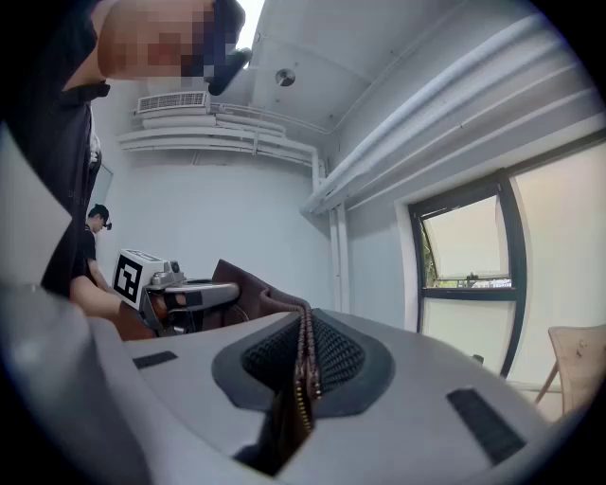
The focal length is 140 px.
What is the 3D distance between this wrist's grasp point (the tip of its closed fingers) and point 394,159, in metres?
1.244

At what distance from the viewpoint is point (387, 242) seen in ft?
4.346

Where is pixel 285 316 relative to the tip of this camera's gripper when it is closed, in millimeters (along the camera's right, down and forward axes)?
(-8, 3, -8)

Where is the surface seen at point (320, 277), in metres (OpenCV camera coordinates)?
(0.221, 0.529, 2.055)

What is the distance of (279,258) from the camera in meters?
1.898

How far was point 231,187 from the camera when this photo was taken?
5.905 feet

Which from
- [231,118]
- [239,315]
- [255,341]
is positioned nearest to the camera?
[255,341]

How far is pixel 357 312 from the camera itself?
1672 mm

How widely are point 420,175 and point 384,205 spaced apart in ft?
1.508

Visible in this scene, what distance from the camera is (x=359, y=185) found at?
128.5 centimetres

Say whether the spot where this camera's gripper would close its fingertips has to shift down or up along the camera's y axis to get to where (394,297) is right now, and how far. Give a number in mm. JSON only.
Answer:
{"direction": "down", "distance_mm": 498}

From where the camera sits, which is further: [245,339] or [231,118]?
[231,118]

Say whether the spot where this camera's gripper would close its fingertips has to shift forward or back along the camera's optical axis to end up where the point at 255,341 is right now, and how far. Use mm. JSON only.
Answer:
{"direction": "back", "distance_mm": 43}

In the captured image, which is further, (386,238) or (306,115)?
(306,115)

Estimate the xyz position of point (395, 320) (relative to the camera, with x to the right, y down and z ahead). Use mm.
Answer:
(874, 776, 1154)

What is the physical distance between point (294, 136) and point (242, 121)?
95.2 centimetres

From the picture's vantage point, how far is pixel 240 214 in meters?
1.799

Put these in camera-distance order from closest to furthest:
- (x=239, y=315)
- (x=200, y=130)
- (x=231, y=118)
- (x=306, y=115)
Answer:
(x=239, y=315), (x=200, y=130), (x=231, y=118), (x=306, y=115)

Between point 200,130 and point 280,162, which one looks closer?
point 200,130

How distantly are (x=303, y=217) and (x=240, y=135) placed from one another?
1.399 metres

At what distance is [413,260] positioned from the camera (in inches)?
47.61

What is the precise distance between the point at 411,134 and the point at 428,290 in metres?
1.364

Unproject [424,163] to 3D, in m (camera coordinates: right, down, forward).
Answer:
(0.996, -0.649, 0.902)

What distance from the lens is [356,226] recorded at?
5.841 feet

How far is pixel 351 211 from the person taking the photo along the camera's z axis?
6.142 feet

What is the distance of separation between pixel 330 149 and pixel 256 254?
6.621ft

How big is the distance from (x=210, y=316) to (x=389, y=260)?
4.856 ft
